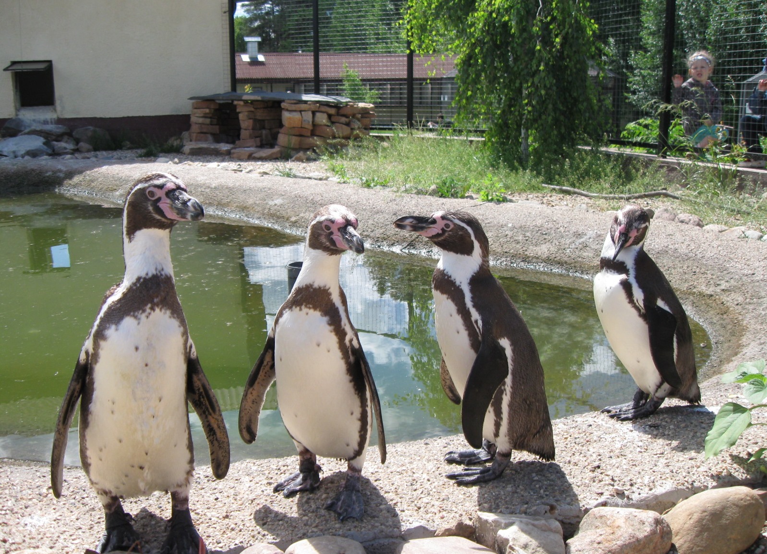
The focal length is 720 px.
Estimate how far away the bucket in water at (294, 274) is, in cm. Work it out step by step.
Edge pixels: (303, 262), (288, 292)
Physical size ≈ 16.7 cm
Size in the image = sqrt((303 - 288)^2 + (292 - 262)^2) = 34 px
Depth = focal length * physical size / size in the image = 720 * 16.7 / 34 = 353.6 cm
